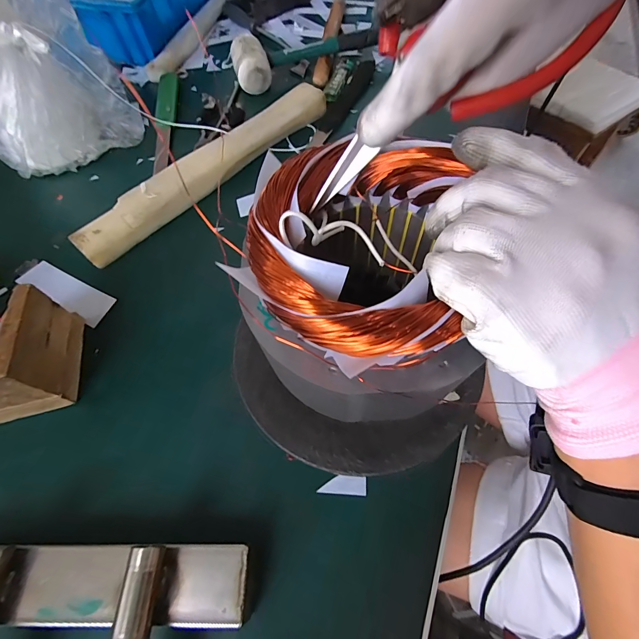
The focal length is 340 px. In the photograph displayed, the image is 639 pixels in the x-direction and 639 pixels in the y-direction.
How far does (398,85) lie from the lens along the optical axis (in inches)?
5.49

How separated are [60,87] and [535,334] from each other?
0.499m

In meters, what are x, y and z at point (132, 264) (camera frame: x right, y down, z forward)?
(-0.190, -0.056, 0.343)

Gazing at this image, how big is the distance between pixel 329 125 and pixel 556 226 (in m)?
0.387

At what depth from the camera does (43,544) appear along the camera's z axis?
0.211 meters

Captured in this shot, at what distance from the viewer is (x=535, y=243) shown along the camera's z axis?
12.3 cm

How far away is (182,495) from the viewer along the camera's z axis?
0.235 metres

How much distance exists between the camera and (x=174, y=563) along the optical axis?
0.202 m

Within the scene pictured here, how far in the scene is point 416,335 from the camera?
5.46 inches

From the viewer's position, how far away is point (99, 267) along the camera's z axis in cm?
33.9

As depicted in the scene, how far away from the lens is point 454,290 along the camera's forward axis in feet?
0.415

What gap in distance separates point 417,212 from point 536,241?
9.0 cm

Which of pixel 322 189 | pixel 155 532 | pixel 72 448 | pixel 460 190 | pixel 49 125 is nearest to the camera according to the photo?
pixel 460 190

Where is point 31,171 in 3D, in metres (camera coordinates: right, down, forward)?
(-0.344, -0.177, 0.405)

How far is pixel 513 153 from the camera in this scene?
0.481 ft

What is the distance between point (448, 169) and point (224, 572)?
257 millimetres

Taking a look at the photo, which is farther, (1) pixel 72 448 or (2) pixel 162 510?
(1) pixel 72 448

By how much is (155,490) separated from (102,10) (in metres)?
0.603

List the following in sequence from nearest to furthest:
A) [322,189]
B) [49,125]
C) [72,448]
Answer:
[322,189], [72,448], [49,125]

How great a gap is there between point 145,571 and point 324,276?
0.188 meters

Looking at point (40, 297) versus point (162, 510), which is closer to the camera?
point (162, 510)

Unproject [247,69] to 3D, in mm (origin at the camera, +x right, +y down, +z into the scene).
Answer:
(-95, -330, 447)

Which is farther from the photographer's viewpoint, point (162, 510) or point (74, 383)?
point (74, 383)
